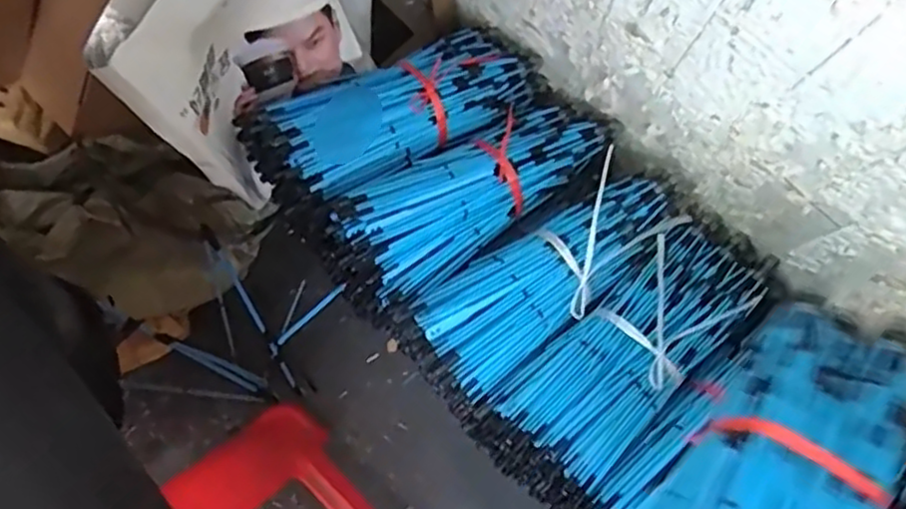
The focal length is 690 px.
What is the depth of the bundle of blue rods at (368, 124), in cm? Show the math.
Opposite edges: (255, 168), (524, 65)
Physical size: about 31.2 cm
Size in pixels = sqrt((524 - 255)^2 + (168 - 65)^2) = 288 px
Distance = focal length * physical size / size in pixels = 690 * 31.2 / 288 = 74.8 cm
